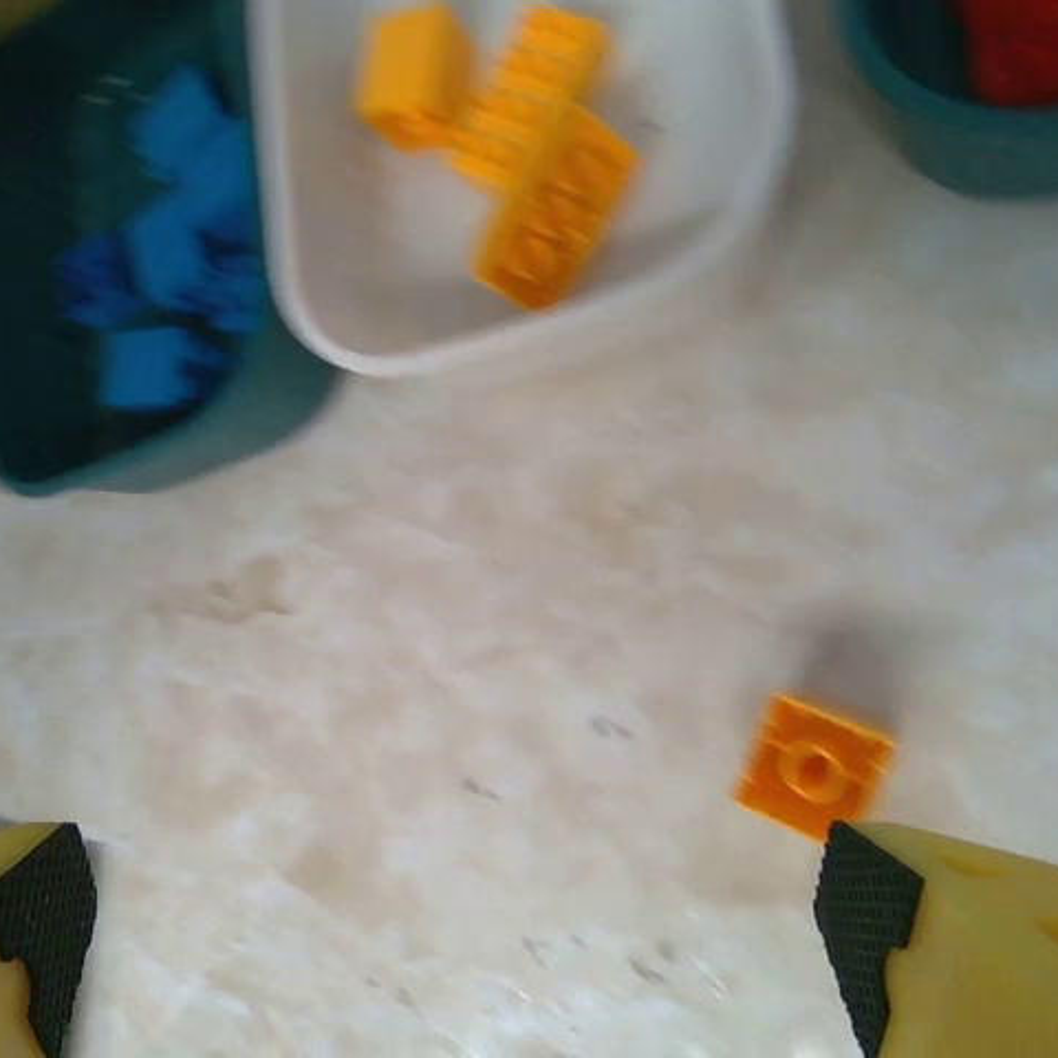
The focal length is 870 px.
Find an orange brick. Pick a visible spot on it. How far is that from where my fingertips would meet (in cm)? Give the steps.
Where the fingertips would meet: pixel (458, 865), depth ~ 9.3 cm
Orange brick: pixel (816, 770), depth ~ 22.1 cm
Ahead = object depth - fingertip depth = 22.1 - 9.3 = 12.8 cm
Right of the fingertips ~ 9.3 cm
Down from the fingertips ~ 2.4 cm
Distance = sqrt(ahead**2 + right**2 + down**2) = sqrt(12.8**2 + 9.3**2 + 2.4**2) = 16.0 cm
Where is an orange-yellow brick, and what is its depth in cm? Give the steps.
Position in the image: (419, 56)
Edges: (365, 64), (469, 85)
Size in the image = sqrt((469 - 365)**2 + (85 - 64)**2) = 106 px
Real size ~ 3.9 cm
Distance = focal length * real size / size in the image = 870 * 3.9 / 106 = 32.0 cm
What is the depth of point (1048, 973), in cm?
6.1
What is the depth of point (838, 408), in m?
0.264
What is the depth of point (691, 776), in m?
0.272
